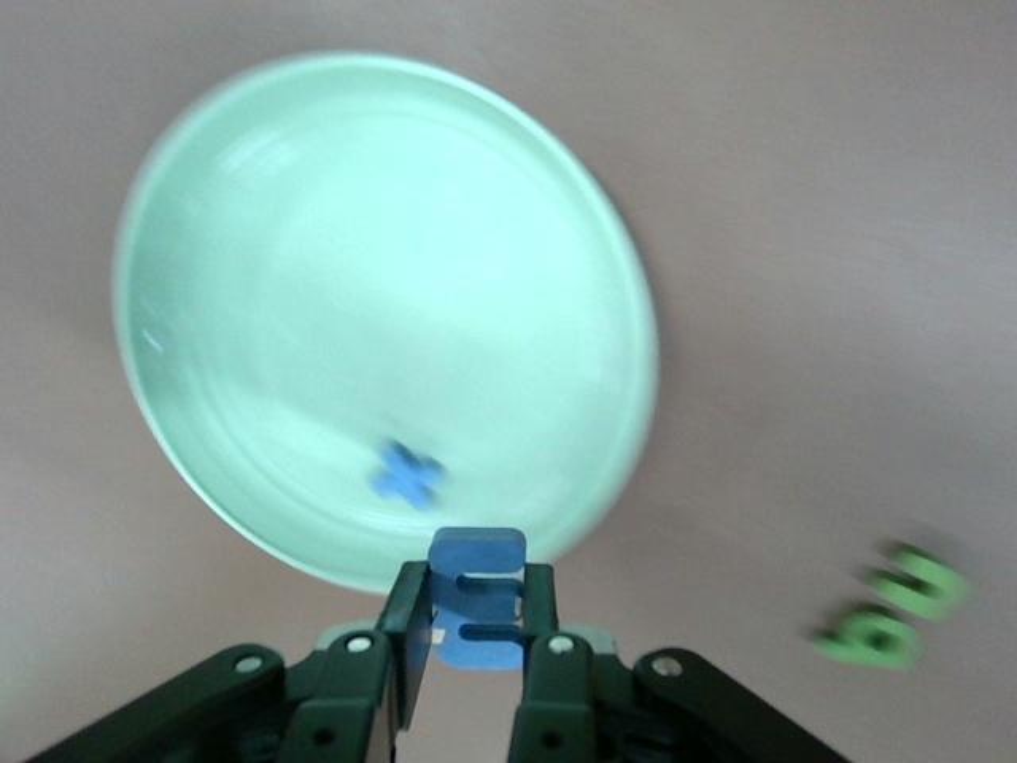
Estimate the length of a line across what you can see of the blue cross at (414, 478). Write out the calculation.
Actual size ≈ 2.2 cm
Edge pixels: (385, 467), (434, 486)
Size in the image = sqrt((434 - 385)^2 + (486 - 467)^2) = 53 px
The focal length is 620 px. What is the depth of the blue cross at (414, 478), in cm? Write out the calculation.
Distance from the camera = focal length * actual size / size in the image = 620 * 2.2 / 53 = 25.7 cm
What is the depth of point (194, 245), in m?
0.24
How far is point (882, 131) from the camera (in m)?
0.20
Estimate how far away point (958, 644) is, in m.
0.25
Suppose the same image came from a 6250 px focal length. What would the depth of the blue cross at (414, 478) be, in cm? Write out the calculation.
Distance from the camera = focal length * actual size / size in the image = 6250 * 2.2 / 53 = 259.4 cm
